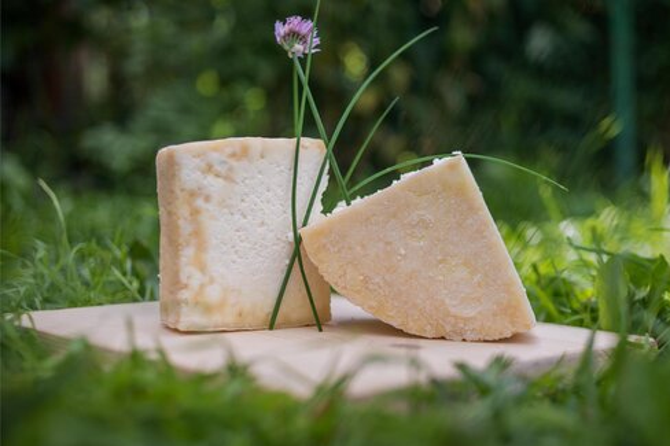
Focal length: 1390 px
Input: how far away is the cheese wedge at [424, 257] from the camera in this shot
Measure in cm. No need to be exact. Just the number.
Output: 83
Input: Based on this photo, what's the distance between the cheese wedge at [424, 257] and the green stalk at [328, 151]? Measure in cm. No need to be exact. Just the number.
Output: 9
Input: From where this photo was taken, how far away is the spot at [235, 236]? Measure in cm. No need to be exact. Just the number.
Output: 85
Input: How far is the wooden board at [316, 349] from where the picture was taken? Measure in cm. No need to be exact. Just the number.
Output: 77
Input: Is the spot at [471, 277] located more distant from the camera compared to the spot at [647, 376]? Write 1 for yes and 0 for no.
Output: 1
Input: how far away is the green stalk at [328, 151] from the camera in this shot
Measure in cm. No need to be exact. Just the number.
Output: 86
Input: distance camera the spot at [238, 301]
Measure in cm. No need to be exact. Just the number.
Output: 84
